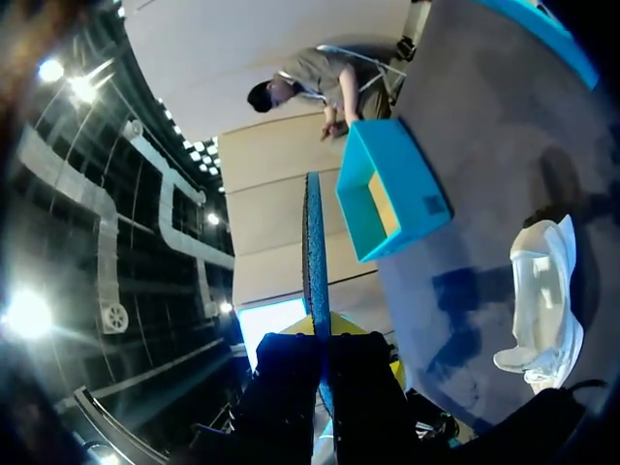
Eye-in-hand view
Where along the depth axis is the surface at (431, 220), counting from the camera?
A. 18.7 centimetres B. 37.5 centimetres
B
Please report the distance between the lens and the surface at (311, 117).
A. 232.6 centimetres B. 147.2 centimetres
A
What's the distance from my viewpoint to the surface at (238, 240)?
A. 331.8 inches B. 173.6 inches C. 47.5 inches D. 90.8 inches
D
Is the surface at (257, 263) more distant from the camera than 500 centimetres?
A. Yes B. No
B
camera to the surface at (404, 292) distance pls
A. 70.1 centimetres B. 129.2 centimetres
A
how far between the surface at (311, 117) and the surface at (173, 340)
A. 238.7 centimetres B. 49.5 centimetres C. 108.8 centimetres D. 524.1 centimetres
D
